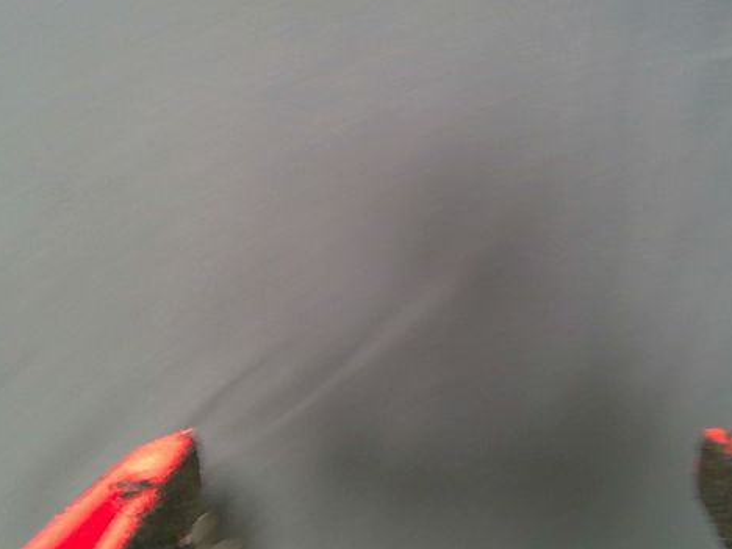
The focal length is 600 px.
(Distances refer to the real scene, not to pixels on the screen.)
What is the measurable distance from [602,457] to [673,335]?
1.77 inches

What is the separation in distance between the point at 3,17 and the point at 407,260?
117mm

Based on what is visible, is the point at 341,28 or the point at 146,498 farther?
the point at 341,28

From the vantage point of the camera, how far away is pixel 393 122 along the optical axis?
0.165m

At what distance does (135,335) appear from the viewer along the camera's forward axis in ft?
0.558

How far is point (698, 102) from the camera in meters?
0.170

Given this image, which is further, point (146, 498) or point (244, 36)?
point (244, 36)

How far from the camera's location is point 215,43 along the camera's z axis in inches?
6.17

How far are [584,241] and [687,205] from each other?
0.034 meters

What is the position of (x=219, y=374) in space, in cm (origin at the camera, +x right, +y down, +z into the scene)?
(-4.2, 2.9, 17.5)

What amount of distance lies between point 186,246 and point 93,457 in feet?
0.223

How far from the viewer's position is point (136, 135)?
16.0 cm

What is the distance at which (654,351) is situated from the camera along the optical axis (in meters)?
0.183

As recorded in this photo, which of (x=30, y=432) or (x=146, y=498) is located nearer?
(x=146, y=498)

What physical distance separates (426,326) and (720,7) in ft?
0.408

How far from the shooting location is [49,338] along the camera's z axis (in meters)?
0.168

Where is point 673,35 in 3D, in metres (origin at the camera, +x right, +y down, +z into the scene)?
(0.087, -0.068, 0.166)

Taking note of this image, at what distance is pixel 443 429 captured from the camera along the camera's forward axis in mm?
181

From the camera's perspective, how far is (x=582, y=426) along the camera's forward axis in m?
0.184

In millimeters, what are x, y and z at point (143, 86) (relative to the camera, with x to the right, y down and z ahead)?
(-57, -48, 158)
